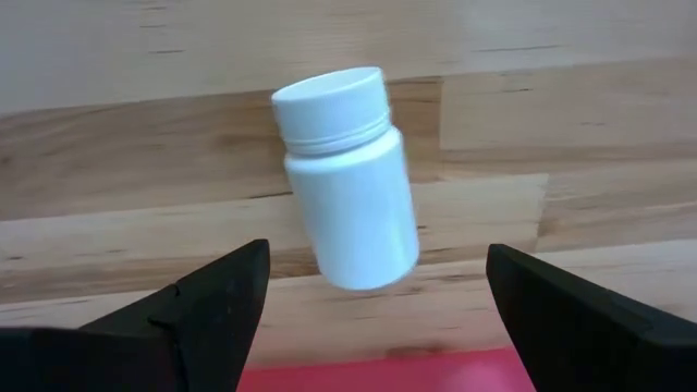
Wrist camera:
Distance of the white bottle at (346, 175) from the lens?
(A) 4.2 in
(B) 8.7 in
(A)
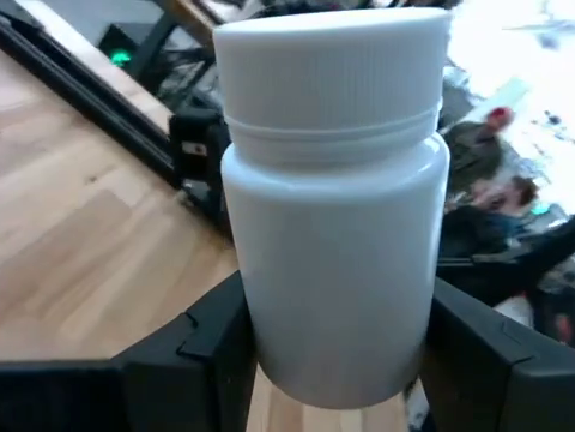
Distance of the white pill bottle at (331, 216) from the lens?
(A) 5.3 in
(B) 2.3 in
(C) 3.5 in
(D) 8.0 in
(B)
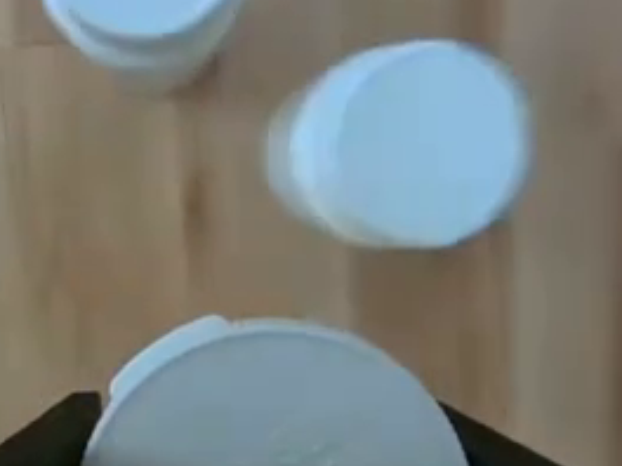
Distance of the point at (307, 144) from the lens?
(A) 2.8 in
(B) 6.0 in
(B)
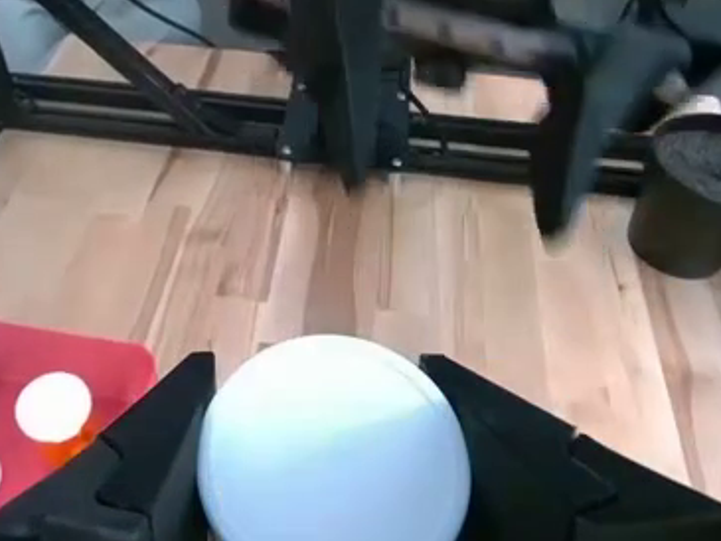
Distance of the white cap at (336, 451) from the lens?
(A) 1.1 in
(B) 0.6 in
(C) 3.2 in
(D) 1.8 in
(C)
